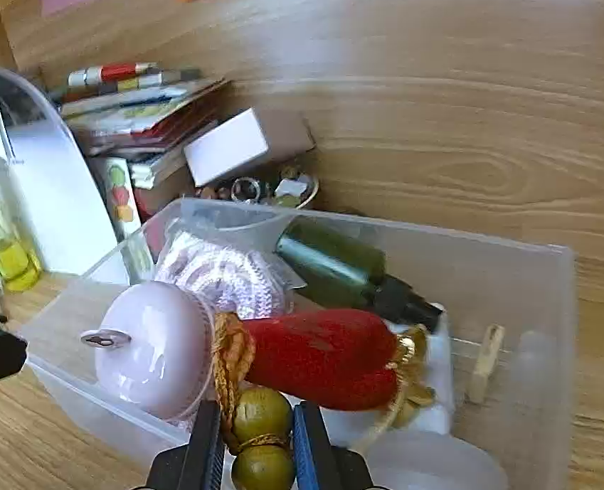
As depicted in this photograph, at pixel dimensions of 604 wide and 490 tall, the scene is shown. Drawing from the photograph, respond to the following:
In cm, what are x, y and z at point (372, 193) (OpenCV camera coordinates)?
(5.9, -4.3, 36.3)

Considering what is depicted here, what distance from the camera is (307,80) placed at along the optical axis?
0.334m

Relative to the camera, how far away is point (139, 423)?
0.144m

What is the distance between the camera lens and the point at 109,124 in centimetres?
29.1

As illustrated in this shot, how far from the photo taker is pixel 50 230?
1.192ft

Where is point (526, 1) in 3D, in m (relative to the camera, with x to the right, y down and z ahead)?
(0.153, -0.168, 0.236)

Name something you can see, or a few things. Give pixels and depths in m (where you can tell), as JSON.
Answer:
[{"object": "red fabric charm", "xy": [325, 355], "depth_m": 0.142}, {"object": "olive gourd charm", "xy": [261, 451], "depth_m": 0.101}, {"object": "clear plastic bin", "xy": [563, 333]}, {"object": "dark green bottle", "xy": [332, 262], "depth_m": 0.226}]

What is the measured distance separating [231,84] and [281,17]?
77 millimetres

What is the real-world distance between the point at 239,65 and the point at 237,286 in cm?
22.7

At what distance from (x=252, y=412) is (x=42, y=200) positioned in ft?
1.096

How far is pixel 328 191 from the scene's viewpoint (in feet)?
1.237

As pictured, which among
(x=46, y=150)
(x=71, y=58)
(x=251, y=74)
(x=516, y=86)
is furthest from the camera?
(x=71, y=58)

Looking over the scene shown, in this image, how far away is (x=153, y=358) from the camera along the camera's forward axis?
0.516 ft

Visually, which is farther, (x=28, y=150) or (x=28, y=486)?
(x=28, y=150)

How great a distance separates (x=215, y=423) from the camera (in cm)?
10.0

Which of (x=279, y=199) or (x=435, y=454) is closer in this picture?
(x=435, y=454)

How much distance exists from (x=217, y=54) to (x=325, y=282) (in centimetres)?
23.6

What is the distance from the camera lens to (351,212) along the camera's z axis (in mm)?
378
